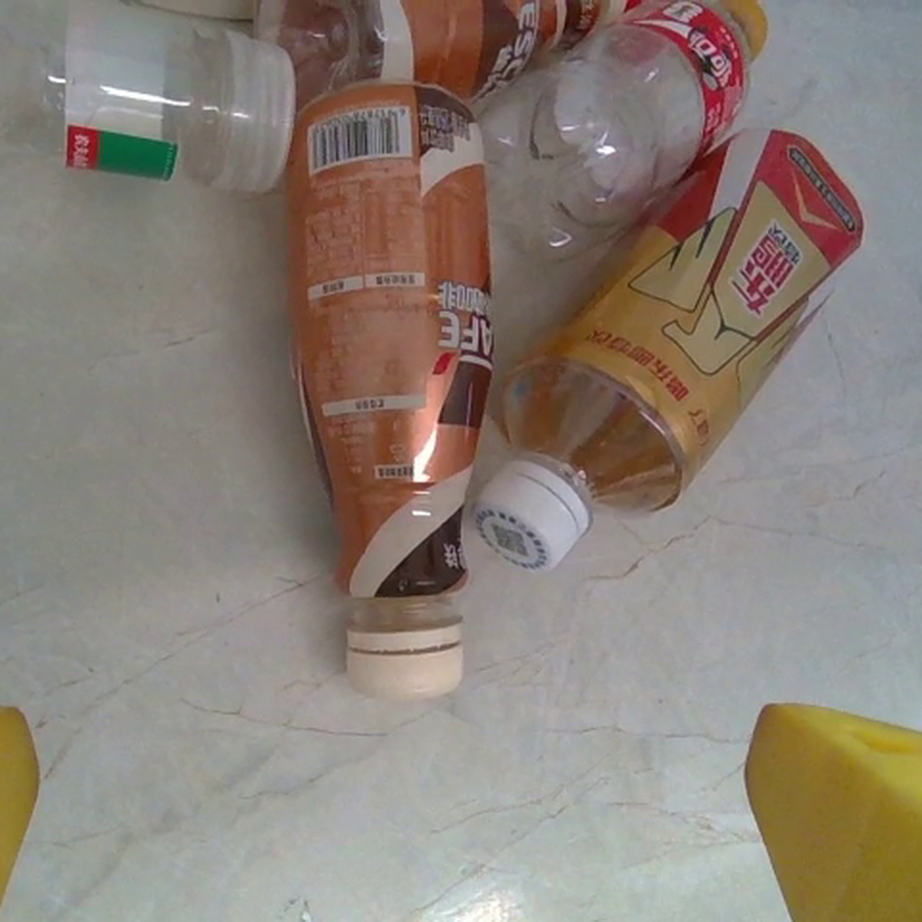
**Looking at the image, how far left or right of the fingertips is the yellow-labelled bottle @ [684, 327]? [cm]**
right 8.7 centimetres

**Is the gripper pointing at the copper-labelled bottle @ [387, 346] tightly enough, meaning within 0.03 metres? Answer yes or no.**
yes

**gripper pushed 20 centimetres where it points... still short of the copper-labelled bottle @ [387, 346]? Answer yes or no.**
no

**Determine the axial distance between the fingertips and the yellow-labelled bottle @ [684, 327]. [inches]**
5.8 inches

